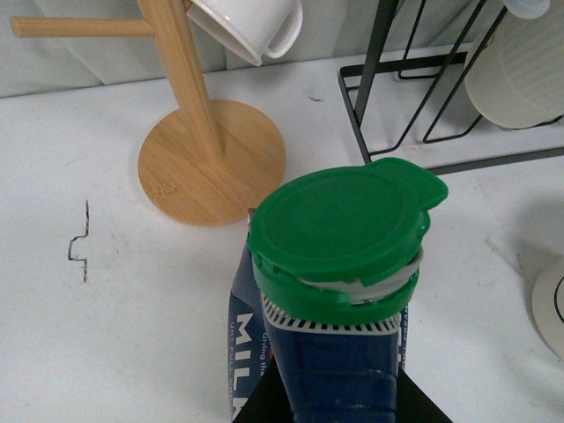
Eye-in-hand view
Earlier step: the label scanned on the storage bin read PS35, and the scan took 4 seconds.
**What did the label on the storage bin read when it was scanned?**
The storage bin's label read PS35.

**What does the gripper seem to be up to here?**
Grasping a milk container

**What depth would a depth sensor at the camera report for the green cap at [338, 230], in cm? Spell it out.**
six centimetres

**Give me the range from the camera to the point at [84, 169]. Report lengths in cm. Spell it out.**
thirty-one centimetres

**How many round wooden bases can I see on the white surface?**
There is one round wooden base.

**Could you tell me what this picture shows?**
A close view of a milk container with a green cap on a white surface, with a wooden stand, a white mug and a black wire rack behind it.

**Which is closer to the camera if you compare the point at [355, 33] and the point at [44, 311]?**
the point at [44, 311]

